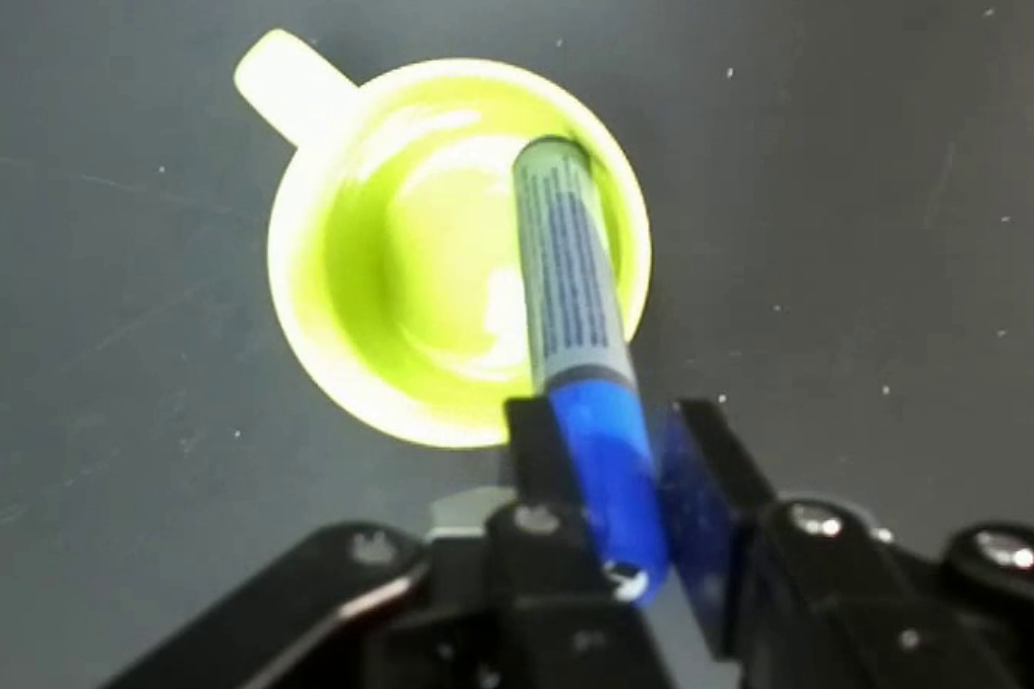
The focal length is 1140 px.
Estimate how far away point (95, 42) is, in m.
0.36
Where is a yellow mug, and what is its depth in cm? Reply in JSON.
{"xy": [397, 281], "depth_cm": 34.8}
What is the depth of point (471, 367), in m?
0.34
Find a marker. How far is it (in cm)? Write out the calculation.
Location: (582, 373)
Endpoints: (533, 380), (629, 360)
Size in pixels = √((629 − 533)² + (380 − 360)²) = 98 px
True size ≈ 1.7 cm
Distance = focal length × true size ÷ size in pixels = 1140 × 1.7 ÷ 98 = 19.8 cm
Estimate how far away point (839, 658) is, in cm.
10.0
